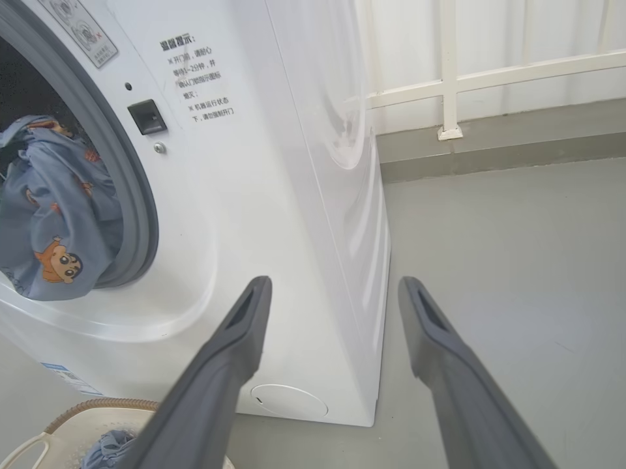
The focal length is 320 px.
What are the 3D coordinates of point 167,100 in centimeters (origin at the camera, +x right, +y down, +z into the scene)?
(-8.9, -8.2, 19.7)

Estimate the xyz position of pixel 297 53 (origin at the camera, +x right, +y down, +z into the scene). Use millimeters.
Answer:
(-11, -131, 230)

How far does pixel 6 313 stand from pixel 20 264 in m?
0.21

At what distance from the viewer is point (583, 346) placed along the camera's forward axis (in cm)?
44.5

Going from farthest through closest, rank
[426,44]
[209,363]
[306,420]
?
1. [426,44]
2. [306,420]
3. [209,363]

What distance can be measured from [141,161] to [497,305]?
57.1 cm

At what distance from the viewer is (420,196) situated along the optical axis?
2.897 ft

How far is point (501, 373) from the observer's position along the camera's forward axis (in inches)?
17.74

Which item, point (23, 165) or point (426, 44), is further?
point (426, 44)

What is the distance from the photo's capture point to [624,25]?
0.72m

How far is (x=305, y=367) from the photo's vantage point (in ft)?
1.14

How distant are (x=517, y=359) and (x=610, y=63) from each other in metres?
0.83

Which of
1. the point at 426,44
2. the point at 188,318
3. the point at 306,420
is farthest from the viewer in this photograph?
the point at 426,44

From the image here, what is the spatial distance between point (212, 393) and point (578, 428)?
0.51m

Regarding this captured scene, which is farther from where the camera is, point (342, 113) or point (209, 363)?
point (342, 113)

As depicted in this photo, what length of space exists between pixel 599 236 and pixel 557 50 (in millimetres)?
527

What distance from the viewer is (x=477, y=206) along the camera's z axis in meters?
0.77

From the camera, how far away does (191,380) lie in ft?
0.22

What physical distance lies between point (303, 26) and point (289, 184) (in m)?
0.13

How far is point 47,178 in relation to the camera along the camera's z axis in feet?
0.98

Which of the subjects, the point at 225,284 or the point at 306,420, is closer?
the point at 225,284

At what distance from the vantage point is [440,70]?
0.85 metres

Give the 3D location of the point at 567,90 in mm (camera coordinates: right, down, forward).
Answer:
(758, -431, 896)
